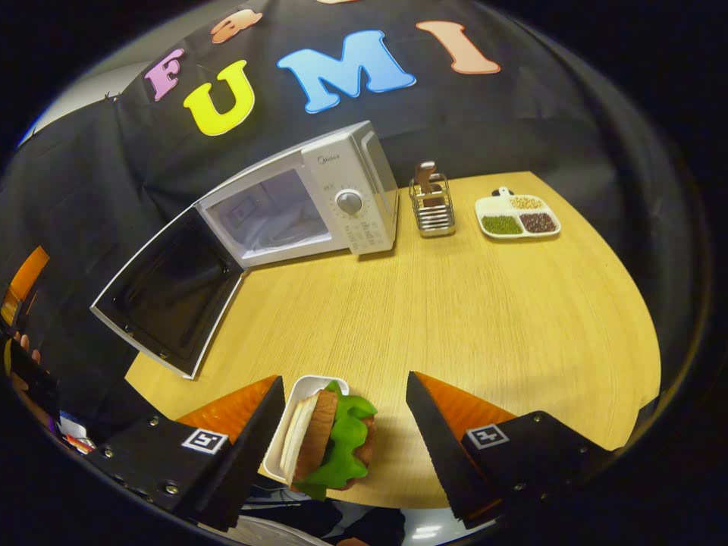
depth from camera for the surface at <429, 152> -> 60.2 centimetres
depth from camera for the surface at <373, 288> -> 38.0 centimetres
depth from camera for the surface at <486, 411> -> 8.9 centimetres
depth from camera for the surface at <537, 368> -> 19.1 centimetres
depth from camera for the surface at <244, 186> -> 37.9 centimetres
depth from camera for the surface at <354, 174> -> 33.5 centimetres
